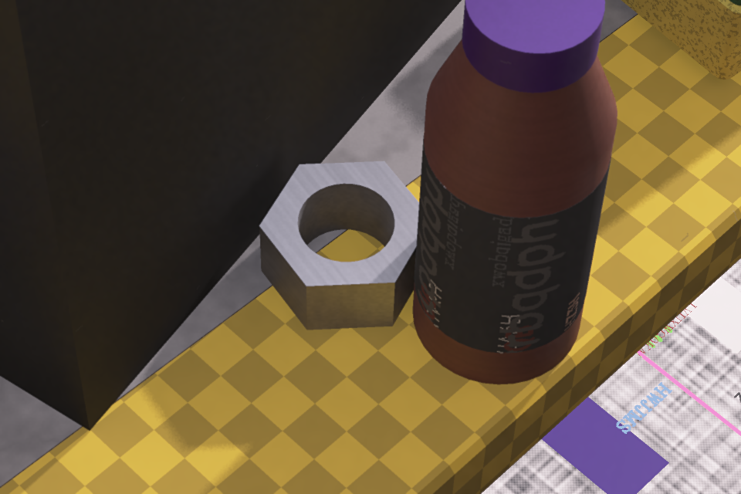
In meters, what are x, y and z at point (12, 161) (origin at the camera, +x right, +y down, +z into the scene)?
(-0.076, -0.018, 0.449)

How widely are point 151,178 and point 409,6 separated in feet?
0.40

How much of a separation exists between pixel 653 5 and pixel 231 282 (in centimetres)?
14.7

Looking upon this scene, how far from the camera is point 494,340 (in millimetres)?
524

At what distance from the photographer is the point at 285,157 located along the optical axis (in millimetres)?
556

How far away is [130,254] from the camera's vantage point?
501mm

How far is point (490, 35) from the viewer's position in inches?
17.68

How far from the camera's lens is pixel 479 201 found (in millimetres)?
481

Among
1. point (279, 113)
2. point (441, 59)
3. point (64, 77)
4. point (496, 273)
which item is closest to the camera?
point (64, 77)

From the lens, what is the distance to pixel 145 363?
541 mm

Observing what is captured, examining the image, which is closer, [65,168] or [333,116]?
[65,168]

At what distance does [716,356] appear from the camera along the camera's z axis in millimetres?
1519

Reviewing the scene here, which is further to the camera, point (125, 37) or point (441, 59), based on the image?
point (441, 59)

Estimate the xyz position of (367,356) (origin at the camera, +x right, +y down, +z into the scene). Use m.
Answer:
(-0.001, 0.028, 0.546)

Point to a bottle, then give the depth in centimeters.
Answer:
(512, 188), 47.4 centimeters

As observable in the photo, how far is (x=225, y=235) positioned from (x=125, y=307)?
44mm

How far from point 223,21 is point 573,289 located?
0.356 ft

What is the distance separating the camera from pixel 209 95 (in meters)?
0.50
